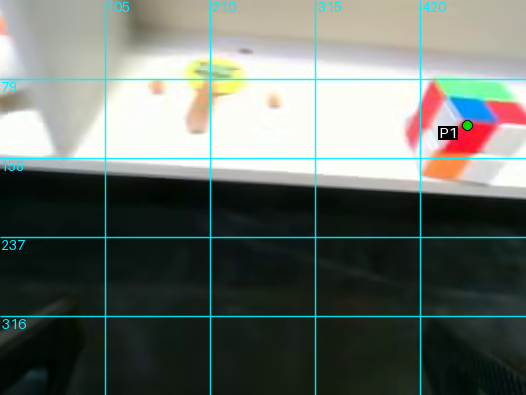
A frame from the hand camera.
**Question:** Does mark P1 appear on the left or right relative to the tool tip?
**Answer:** Right

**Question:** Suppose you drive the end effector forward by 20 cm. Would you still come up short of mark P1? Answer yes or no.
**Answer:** No

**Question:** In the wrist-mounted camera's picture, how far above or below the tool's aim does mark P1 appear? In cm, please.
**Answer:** Up 1.2 cm

